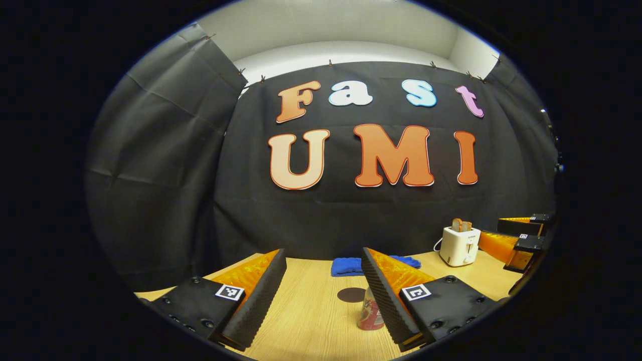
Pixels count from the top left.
Measured from the camera, point (191, 145) is 56.1 centimeters away.
Between point (224, 170) and point (335, 294), the one that comes first in depth is point (335, 294).
Point (387, 146) sits 63.8 centimeters from the camera.
The z-distance from the camera to point (417, 179) is 60.5 centimeters.
Straight-line distance, point (348, 184) to point (224, 170): 63.5 centimeters.
By my estimate, point (437, 242) is 57.9 centimeters from the camera.
The image puts point (348, 184) at a depth of 65.1 centimeters.
As the crow flies, point (437, 242) to point (335, 294) is 56.9 centimeters.
